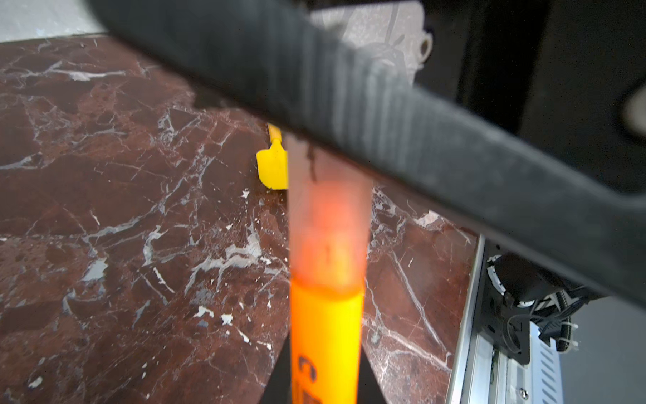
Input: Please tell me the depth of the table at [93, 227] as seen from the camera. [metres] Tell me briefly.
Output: 0.239 m from the camera.
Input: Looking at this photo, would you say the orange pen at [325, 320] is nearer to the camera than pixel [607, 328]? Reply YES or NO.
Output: YES
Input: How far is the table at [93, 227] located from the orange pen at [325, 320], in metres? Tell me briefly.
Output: roughly 0.296 m
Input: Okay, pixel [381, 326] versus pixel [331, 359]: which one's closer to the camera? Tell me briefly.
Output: Pixel [331, 359] is closer.
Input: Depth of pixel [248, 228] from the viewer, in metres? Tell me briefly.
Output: Somewhere near 0.289 m.
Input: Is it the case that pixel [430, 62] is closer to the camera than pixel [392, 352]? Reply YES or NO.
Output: YES
